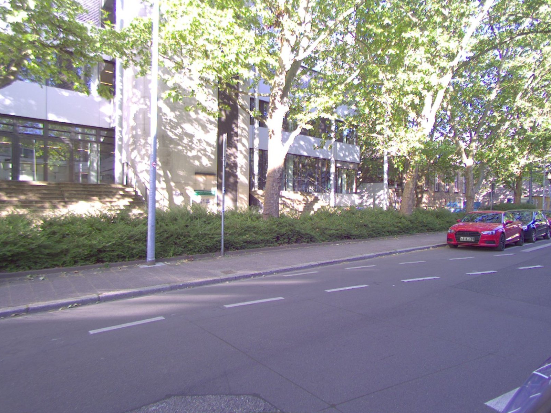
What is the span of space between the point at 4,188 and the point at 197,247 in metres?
9.06

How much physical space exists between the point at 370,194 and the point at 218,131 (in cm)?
3025

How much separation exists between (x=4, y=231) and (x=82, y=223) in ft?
4.92

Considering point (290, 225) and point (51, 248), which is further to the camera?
point (290, 225)

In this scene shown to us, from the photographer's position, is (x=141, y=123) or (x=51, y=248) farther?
(x=141, y=123)

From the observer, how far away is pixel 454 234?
507 inches

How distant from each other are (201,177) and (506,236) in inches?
534

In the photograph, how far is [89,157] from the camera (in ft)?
64.7

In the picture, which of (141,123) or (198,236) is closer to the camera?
(198,236)

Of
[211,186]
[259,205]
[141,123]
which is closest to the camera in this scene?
[259,205]

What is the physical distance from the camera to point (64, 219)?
8023 millimetres

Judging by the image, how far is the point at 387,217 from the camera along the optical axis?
15903 mm

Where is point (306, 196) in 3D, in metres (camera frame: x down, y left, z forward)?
(-0.65, -2.06, 23.13)

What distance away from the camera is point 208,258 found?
350 inches

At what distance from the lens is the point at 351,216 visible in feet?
49.5

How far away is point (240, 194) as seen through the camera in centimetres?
1951

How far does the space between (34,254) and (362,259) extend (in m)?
8.10

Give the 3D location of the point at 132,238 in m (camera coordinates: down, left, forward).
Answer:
(0.75, 3.48, 8.25)

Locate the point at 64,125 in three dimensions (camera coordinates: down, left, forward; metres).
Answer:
(-4.98, 13.49, 21.61)

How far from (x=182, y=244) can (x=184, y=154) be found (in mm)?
9277

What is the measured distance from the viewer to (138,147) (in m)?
16.4

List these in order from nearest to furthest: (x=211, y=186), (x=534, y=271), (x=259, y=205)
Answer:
(x=534, y=271) < (x=259, y=205) < (x=211, y=186)

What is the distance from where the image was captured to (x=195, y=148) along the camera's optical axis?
1761 cm
